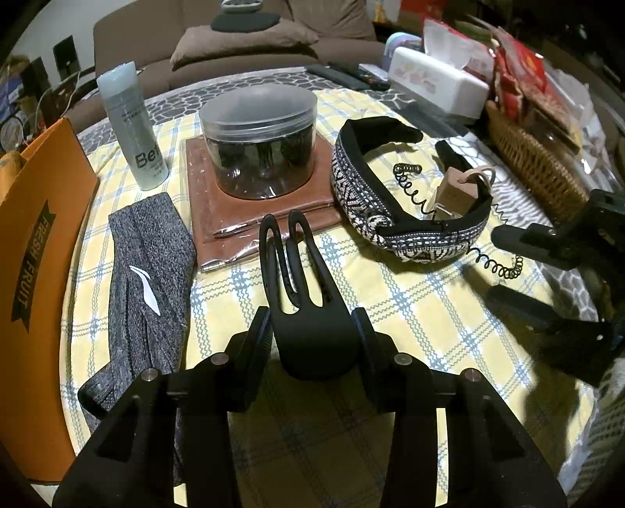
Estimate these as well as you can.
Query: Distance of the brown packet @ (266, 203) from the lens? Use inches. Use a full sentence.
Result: From the viewpoint of this photo, the brown packet @ (266, 203) is 6.5 inches away.
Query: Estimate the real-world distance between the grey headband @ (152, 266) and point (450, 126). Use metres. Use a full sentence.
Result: The real-world distance between the grey headband @ (152, 266) and point (450, 126) is approximately 0.396 metres.
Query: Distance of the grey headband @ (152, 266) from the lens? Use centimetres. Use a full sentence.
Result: The grey headband @ (152, 266) appears at a camera distance of 12.0 centimetres.
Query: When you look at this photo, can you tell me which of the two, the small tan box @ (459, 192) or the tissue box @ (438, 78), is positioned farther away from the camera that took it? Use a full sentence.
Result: From the camera's viewpoint, the farther of the small tan box @ (459, 192) and the tissue box @ (438, 78) is the tissue box.
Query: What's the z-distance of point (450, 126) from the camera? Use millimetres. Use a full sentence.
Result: Relative to the camera, point (450, 126) sits at a depth of 283 millimetres.
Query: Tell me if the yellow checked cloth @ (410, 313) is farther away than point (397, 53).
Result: no
